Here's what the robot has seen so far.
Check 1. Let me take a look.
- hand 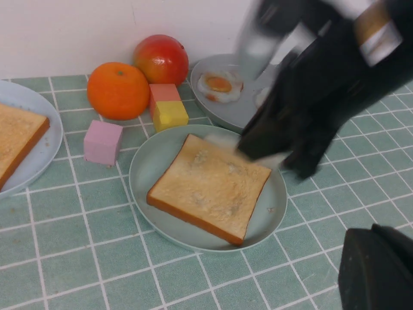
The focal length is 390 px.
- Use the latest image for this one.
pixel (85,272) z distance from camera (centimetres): 35.9
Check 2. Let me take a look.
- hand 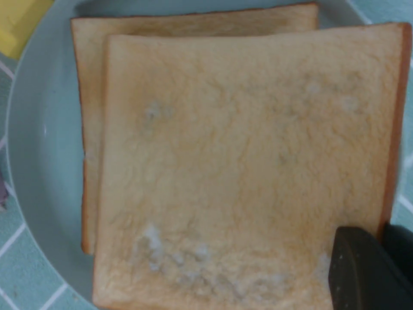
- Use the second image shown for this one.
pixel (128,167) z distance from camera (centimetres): 13.6
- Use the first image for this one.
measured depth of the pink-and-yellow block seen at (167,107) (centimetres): 49.5
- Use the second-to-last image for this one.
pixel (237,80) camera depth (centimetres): 61.5
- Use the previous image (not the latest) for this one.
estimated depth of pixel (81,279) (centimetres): 35.4
